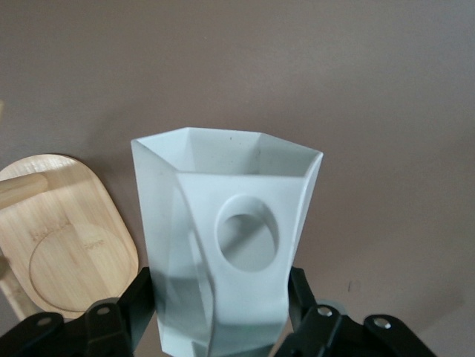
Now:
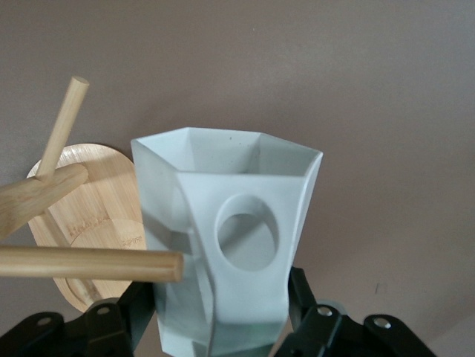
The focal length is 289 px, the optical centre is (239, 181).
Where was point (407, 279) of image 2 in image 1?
[381, 276]
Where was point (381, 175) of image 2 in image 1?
[347, 174]
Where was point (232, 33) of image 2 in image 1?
[184, 42]
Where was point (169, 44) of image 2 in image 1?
[122, 56]
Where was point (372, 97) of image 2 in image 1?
[333, 97]
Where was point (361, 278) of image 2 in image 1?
[332, 276]
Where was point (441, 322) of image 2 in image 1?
[421, 319]
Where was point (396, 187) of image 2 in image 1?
[365, 185]
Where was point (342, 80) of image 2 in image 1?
[301, 81]
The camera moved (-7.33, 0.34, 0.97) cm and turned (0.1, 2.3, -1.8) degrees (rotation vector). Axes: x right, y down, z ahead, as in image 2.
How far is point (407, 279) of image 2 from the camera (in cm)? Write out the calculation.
In image 1: (381, 276)
Lens distortion: small
Corrected for the turn = (381, 276) rotated by (-0.1, -2.3, 1.8) degrees = (364, 279)
Parallax in x = 364 - 407 = -43 px
Pixels from centre = 364 - 239 = 125 px
Depth = (focal length × move right - pixels from centre × move ahead) / parallax = (289 × (-7.33) - 125 × 0.97) / (-43) = (-2118.37 - 121.25) / (-43) = -2239.62 / (-43) = 52.1 cm
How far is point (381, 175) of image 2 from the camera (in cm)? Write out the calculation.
In image 1: (347, 174)
Lens distortion: small
Corrected for the turn = (347, 174) rotated by (-0.1, -2.3, 1.8) degrees = (334, 178)
Parallax in x = 334 - 381 = -47 px
Pixels from centre = 334 - 239 = 95 px
Depth = (focal length × move right - pixels from centre × move ahead) / parallax = (289 × (-7.33) - 95 × 0.97) / (-47) = (-2118.37 - 92.15) / (-47) = -2210.52 / (-47) = 47.0 cm
